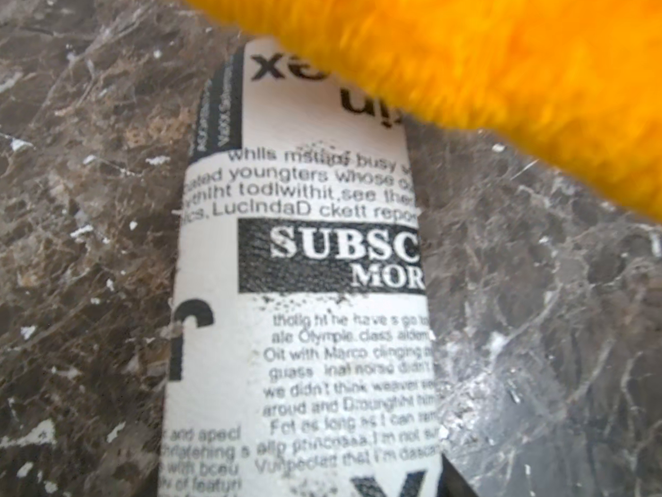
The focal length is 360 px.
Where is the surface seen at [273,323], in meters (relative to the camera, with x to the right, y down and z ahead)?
(-0.012, 0.014, 0.070)

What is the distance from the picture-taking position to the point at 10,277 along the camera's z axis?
0.127 meters

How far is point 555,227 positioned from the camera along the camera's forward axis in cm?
17.1

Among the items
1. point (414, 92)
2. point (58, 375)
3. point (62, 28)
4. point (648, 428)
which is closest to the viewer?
point (414, 92)

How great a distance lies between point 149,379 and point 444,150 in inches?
6.17

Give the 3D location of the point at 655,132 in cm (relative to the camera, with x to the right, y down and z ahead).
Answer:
(4.5, -1.5, 5.5)

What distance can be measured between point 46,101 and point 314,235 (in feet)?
0.525

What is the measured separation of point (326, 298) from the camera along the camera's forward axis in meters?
0.074

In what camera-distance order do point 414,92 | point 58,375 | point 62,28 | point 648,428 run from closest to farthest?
point 414,92, point 58,375, point 648,428, point 62,28

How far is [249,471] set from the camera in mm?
63

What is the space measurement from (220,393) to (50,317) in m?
0.102

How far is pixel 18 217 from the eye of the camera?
135 mm

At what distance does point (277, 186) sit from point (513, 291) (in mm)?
122

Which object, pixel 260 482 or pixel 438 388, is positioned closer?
pixel 260 482

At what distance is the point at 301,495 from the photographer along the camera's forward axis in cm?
6.3

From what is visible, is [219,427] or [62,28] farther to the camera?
[62,28]

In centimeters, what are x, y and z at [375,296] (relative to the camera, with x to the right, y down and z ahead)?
(0.9, 1.0, 7.8)

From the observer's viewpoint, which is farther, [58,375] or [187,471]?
[58,375]

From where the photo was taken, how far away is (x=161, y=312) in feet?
0.431

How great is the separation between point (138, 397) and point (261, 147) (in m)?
0.097

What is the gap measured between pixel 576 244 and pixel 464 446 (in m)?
0.099

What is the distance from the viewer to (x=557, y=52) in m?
0.053

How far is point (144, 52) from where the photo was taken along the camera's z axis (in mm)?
173
